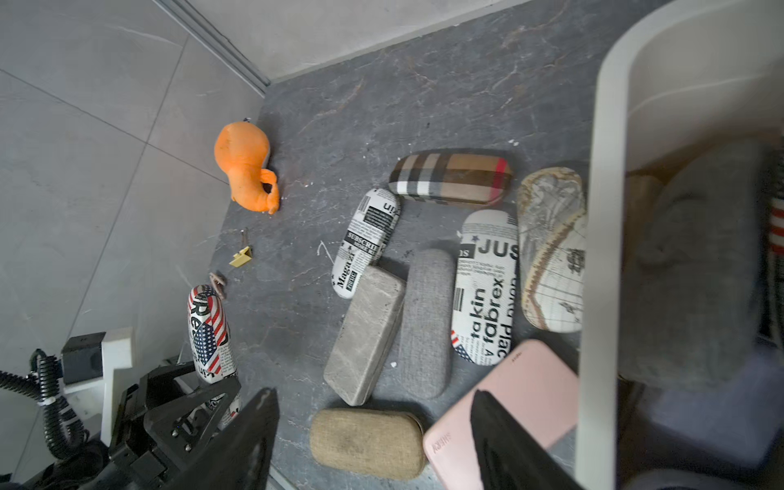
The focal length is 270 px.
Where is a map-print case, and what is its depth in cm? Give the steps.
Location: (552, 254)
Edge pixels: (550, 167), (556, 332)
Apparent span = sqrt((556 - 550)**2 + (332 - 167)**2) = 165 px
Actual span ~ 15.8 cm
Depth = focal length * actual span / apparent span = 270 * 15.8 / 165 = 25.9 cm
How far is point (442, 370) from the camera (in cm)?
29.9
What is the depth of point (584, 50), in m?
0.333
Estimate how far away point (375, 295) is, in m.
0.362
